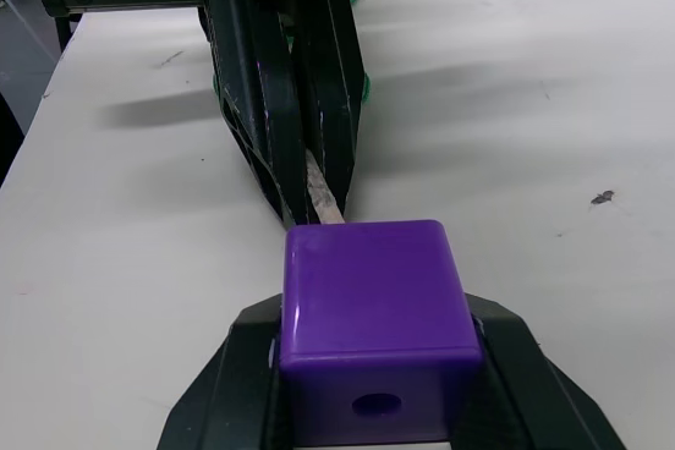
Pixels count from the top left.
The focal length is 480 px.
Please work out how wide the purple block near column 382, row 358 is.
1.1 in
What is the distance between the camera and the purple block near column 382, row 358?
2.6 in
